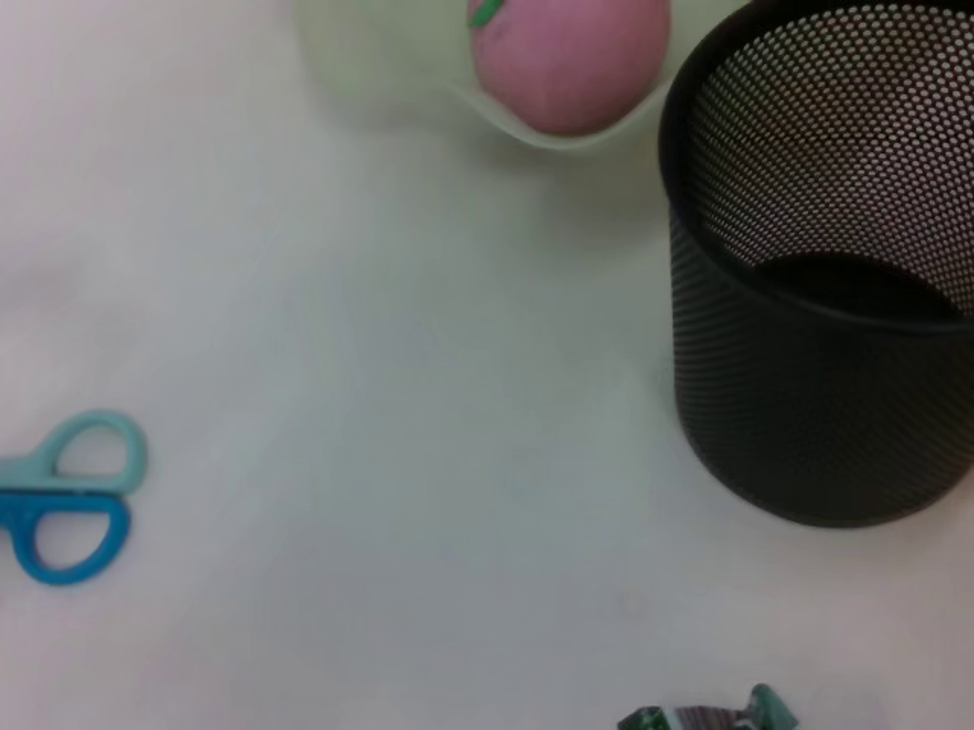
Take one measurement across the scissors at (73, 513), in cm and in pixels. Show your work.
Physical span ≈ 5.3 cm
Edge pixels: (73, 417), (73, 583)
Apparent span = 583 - 417 = 166 px
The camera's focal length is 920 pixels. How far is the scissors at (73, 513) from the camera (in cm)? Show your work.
Distance from the camera = focal length * physical span / apparent span = 920 * 5.3 / 166 = 29.4 cm
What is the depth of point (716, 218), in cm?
22.4
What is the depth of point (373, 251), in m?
0.301
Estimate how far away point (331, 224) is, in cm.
31.1
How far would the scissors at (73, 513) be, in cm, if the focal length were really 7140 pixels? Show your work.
Distance from the camera = focal length * physical span / apparent span = 7140 * 5.3 / 166 = 228.0 cm
